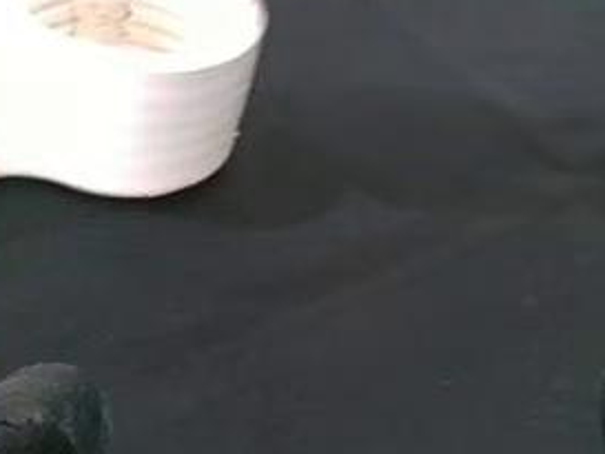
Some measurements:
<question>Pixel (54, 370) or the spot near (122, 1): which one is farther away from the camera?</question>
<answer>The spot near (122, 1).</answer>
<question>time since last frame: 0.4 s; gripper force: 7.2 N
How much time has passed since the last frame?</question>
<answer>0.4 s</answer>
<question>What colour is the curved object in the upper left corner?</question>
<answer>It is white.</answer>
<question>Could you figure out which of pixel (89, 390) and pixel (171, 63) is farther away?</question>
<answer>Pixel (171, 63).</answer>
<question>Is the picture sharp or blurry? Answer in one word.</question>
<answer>Blurry</answer>
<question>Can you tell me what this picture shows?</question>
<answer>A curved, pale object with a brownish patterned inside sits at the upper left on a dark, slightly creased surface, with a dark rounded tip poking in at the lower left.</answer>
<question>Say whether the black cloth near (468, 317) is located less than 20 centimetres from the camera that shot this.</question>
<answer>No.</answer>
